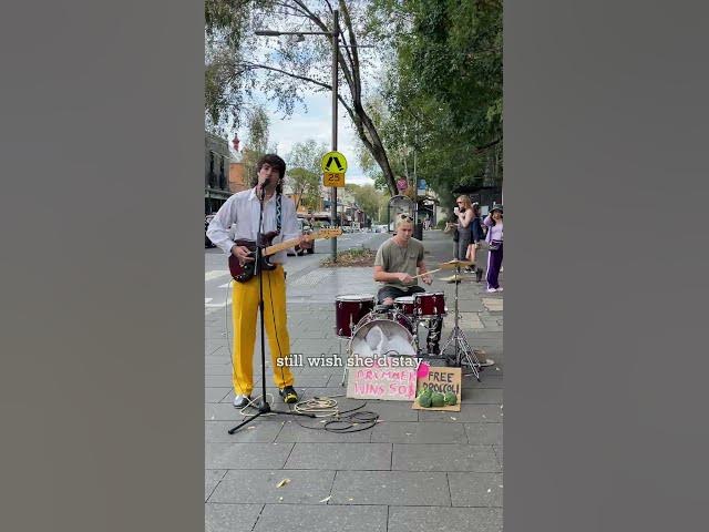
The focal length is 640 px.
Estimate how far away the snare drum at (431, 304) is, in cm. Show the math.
Edge pixels: (413, 304), (445, 304)
True span ≈ 29.3 cm
Span in the image = 445 − 413 = 32 px
Distance = focal length × true span / span in the image = 640 × 29.3 / 32 = 586.0 cm
